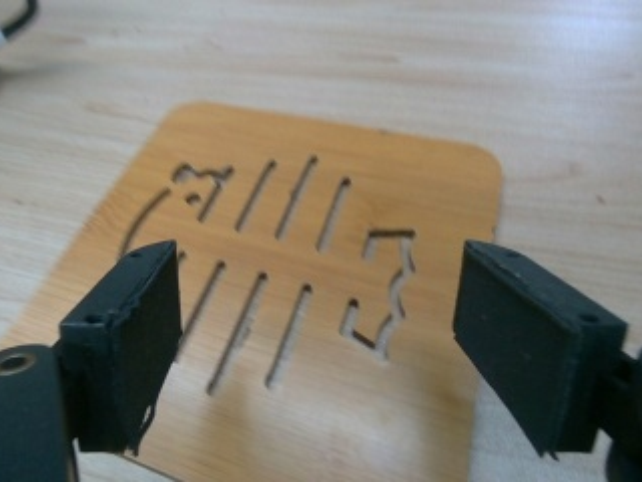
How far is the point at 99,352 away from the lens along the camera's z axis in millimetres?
61

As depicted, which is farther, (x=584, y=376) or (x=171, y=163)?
(x=171, y=163)

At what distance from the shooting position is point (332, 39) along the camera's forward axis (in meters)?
0.226

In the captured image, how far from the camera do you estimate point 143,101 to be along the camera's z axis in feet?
0.664

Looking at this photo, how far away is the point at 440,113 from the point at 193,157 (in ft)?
0.346

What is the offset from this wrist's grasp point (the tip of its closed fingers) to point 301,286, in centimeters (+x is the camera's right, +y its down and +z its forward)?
(-0.5, 0.8, 2.9)

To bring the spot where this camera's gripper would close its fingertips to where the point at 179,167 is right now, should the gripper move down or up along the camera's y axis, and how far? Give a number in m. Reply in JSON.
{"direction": "up", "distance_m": 0.037}

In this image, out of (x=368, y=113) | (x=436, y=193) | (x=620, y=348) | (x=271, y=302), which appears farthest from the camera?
(x=368, y=113)

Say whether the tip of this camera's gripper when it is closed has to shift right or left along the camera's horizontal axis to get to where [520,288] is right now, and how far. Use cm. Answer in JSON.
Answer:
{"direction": "right", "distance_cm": 3.6}

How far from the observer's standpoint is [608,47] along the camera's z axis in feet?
0.694

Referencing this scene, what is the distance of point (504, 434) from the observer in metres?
0.116

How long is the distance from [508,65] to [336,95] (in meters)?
0.080

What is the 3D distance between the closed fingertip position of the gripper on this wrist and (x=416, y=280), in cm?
4.3

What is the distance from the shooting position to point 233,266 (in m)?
0.146

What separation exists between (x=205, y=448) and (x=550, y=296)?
0.092m

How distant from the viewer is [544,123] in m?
0.183

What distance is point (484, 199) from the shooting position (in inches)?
6.26

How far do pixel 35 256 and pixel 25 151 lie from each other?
0.063m

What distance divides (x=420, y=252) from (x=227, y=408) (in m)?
0.078

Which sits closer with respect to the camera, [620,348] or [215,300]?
[620,348]

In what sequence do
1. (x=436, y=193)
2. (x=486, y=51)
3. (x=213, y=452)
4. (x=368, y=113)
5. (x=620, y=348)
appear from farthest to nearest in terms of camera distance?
(x=486, y=51), (x=368, y=113), (x=436, y=193), (x=213, y=452), (x=620, y=348)

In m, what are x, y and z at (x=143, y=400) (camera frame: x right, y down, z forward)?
(-0.031, 0.027, 0.072)

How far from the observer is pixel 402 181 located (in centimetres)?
16.6

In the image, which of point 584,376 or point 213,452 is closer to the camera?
point 584,376

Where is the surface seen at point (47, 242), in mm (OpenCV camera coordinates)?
(-104, 0, 156)

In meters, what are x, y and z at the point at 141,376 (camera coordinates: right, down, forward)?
(-0.031, 0.023, 0.071)

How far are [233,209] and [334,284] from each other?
4.8cm
